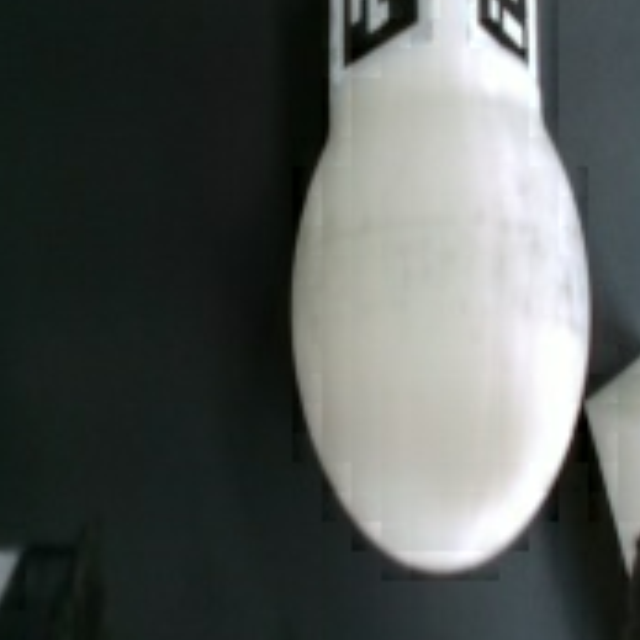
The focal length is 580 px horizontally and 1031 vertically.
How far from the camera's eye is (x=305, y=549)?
6.07 inches

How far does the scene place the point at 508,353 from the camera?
0.098 metres

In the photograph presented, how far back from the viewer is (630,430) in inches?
5.28

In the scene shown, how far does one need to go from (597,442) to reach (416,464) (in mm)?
75

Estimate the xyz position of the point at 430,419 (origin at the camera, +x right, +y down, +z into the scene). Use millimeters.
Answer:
(19, 10, 100)

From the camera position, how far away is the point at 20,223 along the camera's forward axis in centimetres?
15.4

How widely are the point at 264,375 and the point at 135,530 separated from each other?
0.040 metres

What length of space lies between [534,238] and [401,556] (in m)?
0.043

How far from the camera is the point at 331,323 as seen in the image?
4.17 inches

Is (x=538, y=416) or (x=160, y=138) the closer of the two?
(x=538, y=416)

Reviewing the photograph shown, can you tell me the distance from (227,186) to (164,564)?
58mm

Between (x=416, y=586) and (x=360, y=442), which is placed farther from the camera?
(x=416, y=586)

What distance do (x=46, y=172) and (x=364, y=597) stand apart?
0.104 m

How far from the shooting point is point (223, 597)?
15.4 cm

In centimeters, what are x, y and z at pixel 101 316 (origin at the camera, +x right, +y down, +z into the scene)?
(-5.7, -0.1, 15.4)

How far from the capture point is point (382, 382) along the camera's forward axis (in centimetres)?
10.1

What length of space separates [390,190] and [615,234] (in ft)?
0.284

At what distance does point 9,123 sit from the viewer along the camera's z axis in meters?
0.153

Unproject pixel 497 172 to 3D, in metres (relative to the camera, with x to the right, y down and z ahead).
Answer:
(0.031, -0.014, 0.100)

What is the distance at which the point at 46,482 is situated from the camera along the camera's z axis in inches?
6.05
